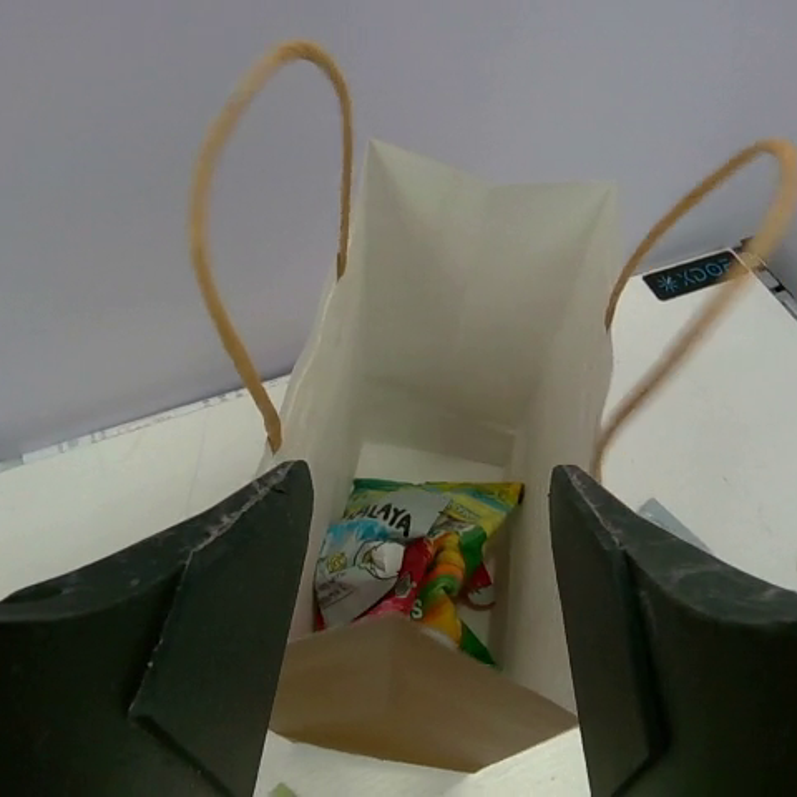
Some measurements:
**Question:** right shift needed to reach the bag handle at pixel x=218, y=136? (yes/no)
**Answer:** no

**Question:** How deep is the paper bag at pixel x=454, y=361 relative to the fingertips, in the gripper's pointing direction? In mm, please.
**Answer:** roughly 182 millimeters

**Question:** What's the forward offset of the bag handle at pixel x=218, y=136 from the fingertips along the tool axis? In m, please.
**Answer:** roughly 0.238 meters

